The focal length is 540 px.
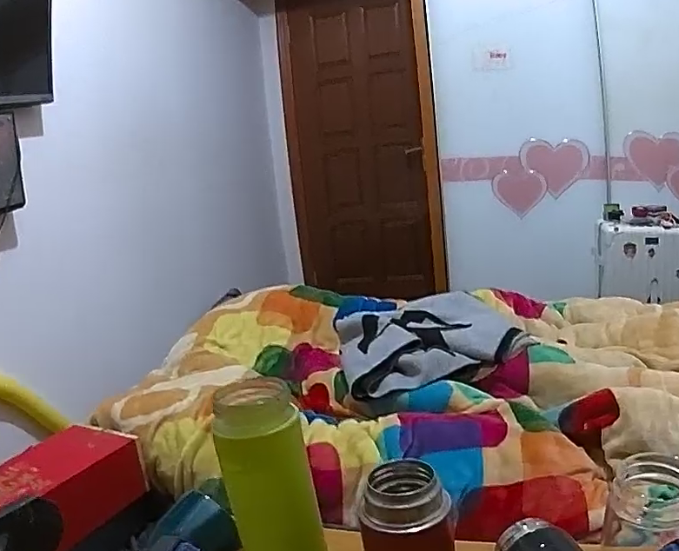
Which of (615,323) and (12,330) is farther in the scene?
(12,330)

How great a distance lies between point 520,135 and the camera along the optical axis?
6.958 ft

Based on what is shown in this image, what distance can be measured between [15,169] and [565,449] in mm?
1532

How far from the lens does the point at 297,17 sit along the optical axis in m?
2.919

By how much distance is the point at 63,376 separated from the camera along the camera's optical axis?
1549 mm

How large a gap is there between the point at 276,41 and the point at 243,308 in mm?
2252

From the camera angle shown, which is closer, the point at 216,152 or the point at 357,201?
the point at 216,152

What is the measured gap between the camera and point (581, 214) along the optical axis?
6.845 feet

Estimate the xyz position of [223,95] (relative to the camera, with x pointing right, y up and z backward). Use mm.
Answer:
(-604, 938, -2613)

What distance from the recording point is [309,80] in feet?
9.764

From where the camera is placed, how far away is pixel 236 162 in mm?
2741

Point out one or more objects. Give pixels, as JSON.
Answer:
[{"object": "glass jar", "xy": [654, 501]}, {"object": "cluttered bed", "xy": [567, 392]}]

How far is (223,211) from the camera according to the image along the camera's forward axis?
8.506 ft

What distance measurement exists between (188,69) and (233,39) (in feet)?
1.692

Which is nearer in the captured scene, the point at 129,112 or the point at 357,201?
the point at 129,112

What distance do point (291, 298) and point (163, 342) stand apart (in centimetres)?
100.3

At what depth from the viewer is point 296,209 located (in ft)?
10.422

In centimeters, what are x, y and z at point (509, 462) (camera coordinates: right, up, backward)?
(20.5, -22.4, -59.7)
